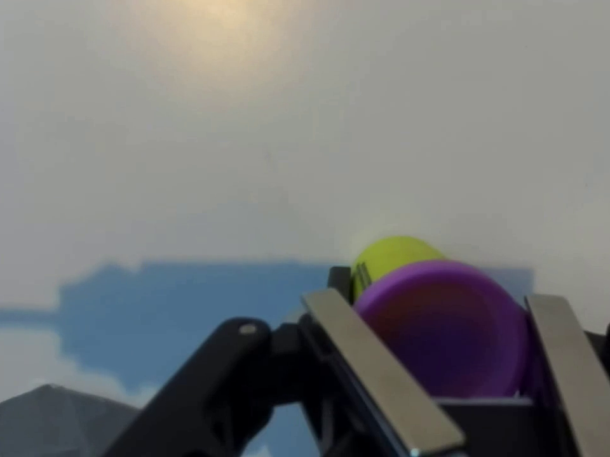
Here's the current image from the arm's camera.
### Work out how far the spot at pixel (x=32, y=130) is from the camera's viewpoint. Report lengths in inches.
6

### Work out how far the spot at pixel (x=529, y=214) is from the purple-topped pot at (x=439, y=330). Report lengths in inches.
3

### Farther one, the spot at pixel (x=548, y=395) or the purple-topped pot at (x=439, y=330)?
purple-topped pot at (x=439, y=330)

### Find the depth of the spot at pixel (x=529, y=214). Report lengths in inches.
7

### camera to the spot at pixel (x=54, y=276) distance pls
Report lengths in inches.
6

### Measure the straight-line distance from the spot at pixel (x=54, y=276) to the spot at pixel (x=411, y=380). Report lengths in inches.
5

